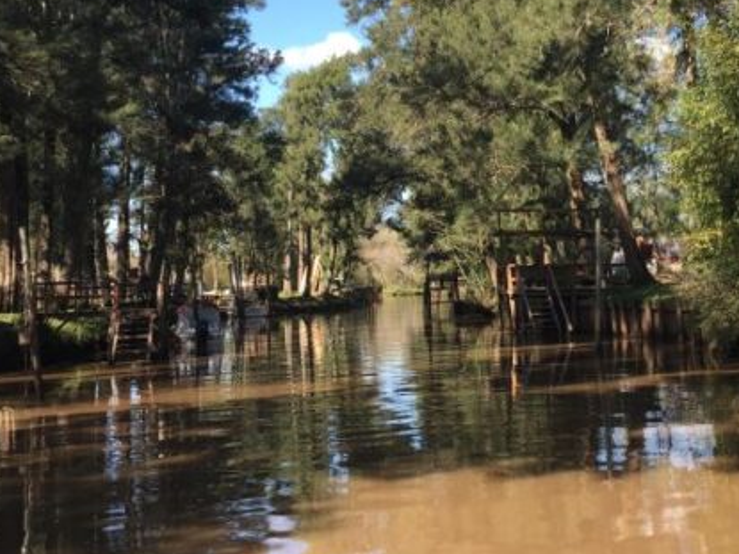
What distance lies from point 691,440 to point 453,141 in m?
25.1

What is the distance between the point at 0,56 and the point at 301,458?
33.7 ft

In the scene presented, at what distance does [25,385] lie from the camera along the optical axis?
2102 cm

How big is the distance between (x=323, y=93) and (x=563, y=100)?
35447 millimetres

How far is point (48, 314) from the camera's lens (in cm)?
2753

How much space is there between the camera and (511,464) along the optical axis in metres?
10.6

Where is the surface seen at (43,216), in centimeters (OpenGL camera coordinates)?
(-1105, 212, -3686)

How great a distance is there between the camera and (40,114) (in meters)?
22.7

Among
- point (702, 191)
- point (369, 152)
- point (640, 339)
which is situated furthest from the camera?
point (369, 152)

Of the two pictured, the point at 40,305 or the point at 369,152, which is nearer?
the point at 40,305

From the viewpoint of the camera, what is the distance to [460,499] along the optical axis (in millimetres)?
9125

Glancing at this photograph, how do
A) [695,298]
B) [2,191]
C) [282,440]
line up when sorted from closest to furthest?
[282,440], [695,298], [2,191]

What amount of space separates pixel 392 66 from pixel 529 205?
306 inches

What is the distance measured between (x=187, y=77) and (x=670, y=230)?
16500mm

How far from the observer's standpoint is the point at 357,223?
67077 millimetres

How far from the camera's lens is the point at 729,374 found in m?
17.9

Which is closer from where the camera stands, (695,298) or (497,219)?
(695,298)

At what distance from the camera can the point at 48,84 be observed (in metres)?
20.9

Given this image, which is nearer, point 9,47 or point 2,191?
point 9,47

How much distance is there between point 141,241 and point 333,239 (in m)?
28.0

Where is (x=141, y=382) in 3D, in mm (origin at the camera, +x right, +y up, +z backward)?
(-4502, -2063, -21602)

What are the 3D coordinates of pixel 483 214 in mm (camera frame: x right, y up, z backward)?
(4022, 2197, -36564)

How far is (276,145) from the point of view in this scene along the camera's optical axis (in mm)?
45844
